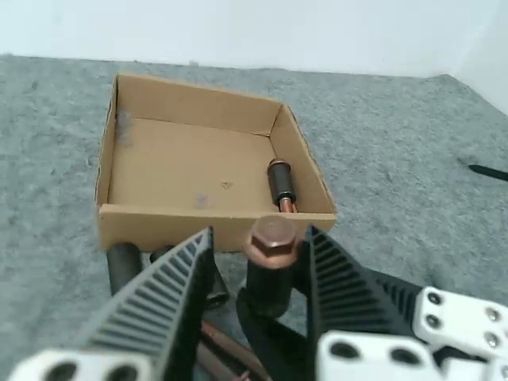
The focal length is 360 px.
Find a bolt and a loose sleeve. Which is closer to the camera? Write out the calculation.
Bolt: at (274, 239), depth ≈ 11.3 cm
Loose sleeve: at (123, 269), depth ≈ 20.4 cm
Depths: 11.3 < 20.4
Closer to the camera: bolt
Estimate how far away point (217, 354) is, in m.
0.192
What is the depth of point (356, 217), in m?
0.328
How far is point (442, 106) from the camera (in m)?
0.547
